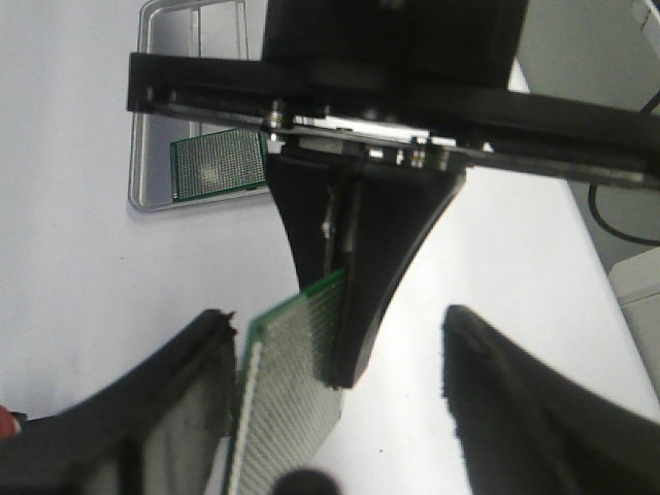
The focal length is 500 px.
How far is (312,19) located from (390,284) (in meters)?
0.068

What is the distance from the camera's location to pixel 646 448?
0.212 ft

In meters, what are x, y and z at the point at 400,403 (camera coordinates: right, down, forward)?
(0.043, 0.112, 0.317)

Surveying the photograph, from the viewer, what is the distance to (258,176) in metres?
0.400

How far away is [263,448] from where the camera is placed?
10.5 centimetres

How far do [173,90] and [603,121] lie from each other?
4.57 inches

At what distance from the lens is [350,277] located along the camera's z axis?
0.447 feet

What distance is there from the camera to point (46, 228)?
405 millimetres

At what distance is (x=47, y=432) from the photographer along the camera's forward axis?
0.070m

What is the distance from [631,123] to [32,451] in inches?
5.11

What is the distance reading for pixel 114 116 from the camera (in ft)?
1.474

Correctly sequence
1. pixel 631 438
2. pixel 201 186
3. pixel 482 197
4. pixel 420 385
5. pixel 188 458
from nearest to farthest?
pixel 631 438, pixel 188 458, pixel 420 385, pixel 482 197, pixel 201 186

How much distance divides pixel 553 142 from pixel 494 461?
0.073 meters

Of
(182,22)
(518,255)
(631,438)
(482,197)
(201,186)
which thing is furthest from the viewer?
(182,22)

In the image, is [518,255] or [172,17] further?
[172,17]

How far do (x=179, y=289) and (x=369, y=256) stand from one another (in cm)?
26.8

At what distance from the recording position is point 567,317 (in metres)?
0.328

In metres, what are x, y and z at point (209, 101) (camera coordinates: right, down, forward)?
(-0.036, -0.036, 0.149)

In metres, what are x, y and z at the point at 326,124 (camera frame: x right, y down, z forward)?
(-0.001, -0.027, 0.136)

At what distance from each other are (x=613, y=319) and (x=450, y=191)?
0.263 meters

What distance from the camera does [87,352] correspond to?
35.5 centimetres

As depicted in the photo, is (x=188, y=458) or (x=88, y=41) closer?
(x=188, y=458)

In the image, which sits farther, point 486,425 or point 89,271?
point 89,271
